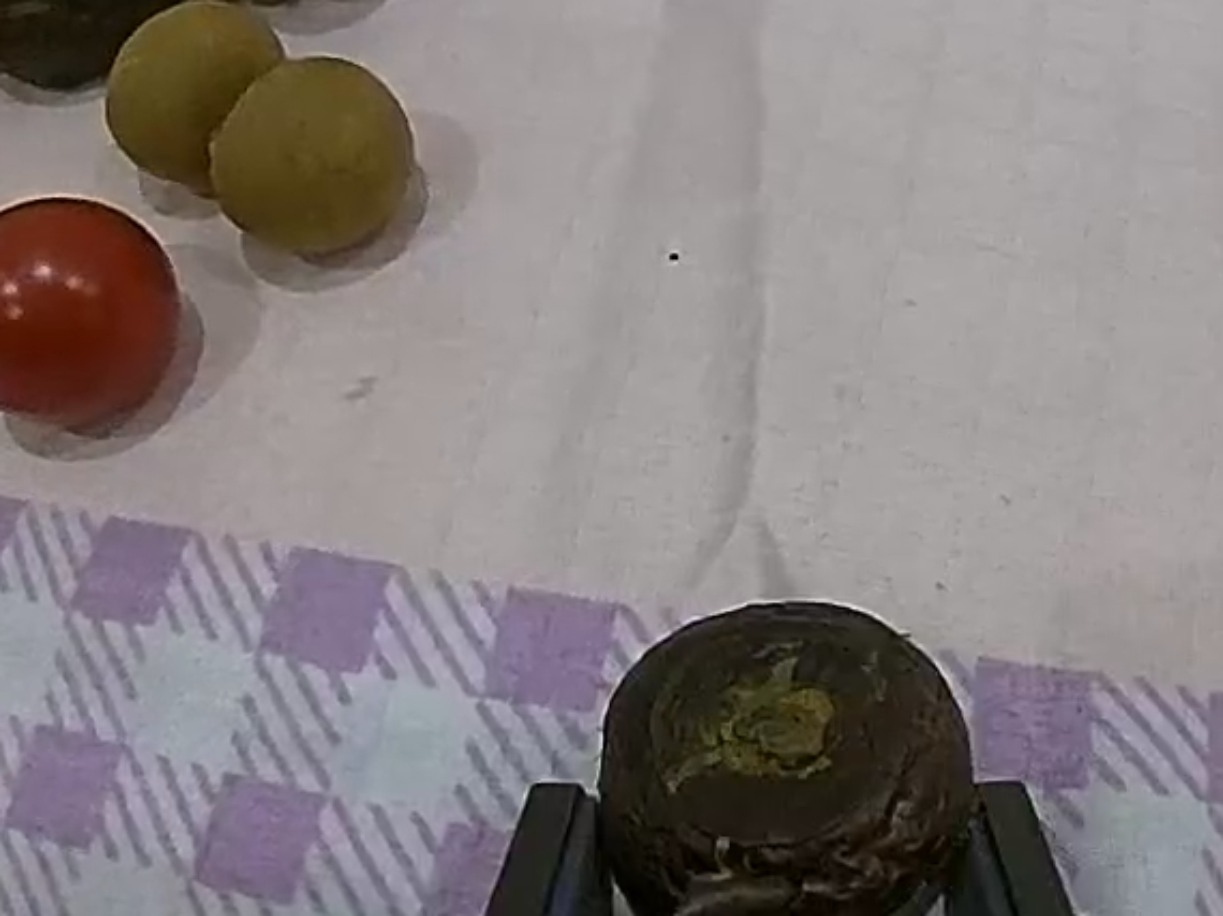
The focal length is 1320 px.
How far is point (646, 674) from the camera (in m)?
0.12
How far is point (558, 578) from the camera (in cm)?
14.1
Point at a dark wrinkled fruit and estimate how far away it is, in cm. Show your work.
Location: (788, 777)
Endpoints: (600, 812), (970, 746)
Apparent size = √((970 - 600)² + (812 - 746)²) = 376 px
Physical size ≈ 3.2 cm
Distance from the camera = focal length × physical size / apparent size = 1320 × 3.2 / 376 = 11.2 cm
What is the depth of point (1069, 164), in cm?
16.5
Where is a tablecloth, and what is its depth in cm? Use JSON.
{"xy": [1213, 237], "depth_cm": 16.1}
